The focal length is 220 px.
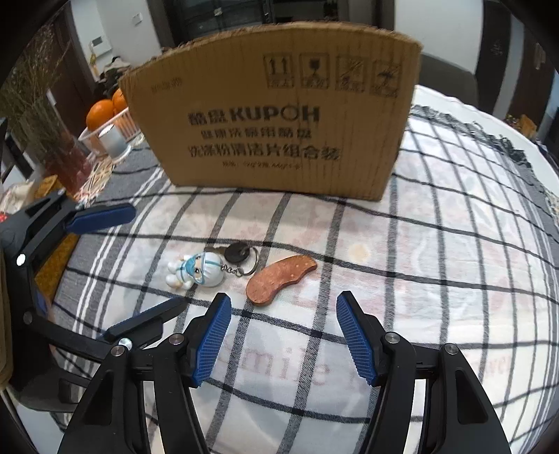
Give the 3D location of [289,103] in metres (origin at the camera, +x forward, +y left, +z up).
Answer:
(0.121, -0.004, 0.090)

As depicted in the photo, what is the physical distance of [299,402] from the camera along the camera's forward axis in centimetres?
11.4

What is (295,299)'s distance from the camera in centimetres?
15.3

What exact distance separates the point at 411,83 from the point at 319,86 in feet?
0.19

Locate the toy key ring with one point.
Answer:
(196,271)

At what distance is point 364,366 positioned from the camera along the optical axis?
0.07 m

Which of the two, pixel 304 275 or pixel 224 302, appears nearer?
pixel 224 302

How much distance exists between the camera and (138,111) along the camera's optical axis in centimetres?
13.5

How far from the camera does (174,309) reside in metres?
0.11

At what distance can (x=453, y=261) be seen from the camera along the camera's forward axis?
14.9 cm

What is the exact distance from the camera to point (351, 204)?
0.19 m

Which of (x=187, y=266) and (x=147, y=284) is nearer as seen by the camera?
(x=187, y=266)

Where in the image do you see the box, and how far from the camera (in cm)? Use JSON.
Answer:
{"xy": [276, 115], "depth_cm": 13.2}

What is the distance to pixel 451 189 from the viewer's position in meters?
0.19

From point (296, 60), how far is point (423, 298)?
188mm

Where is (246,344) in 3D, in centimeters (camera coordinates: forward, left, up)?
(13.9, 2.6, -7.4)

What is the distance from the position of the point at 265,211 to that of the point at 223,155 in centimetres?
6.4

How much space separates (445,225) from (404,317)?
0.348 ft

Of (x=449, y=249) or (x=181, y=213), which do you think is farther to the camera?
(x=181, y=213)
